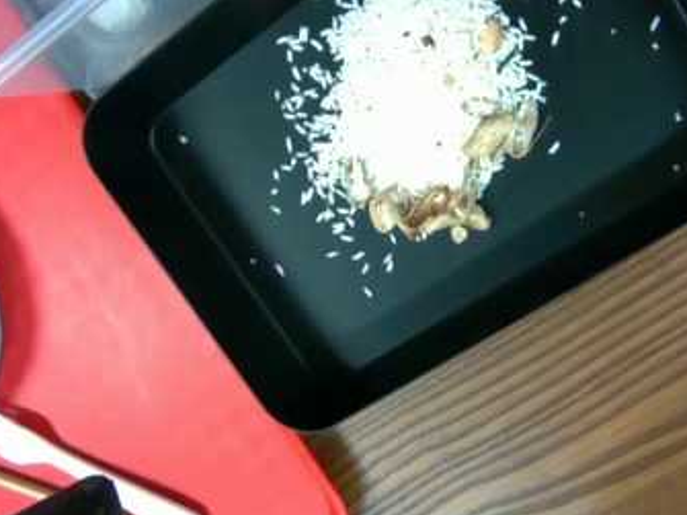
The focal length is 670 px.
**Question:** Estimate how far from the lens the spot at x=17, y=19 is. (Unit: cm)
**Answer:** Approximately 34.4 cm.

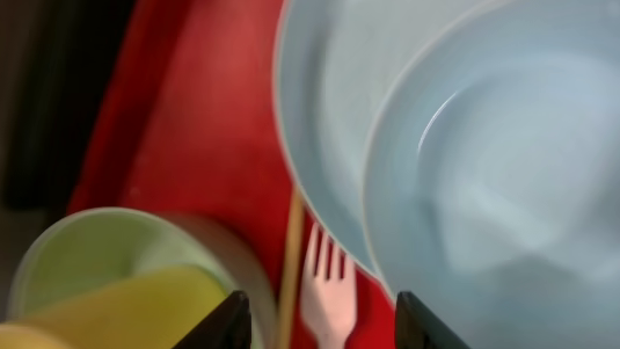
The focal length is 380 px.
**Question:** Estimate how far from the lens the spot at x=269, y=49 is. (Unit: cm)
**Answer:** Approximately 17.0 cm.

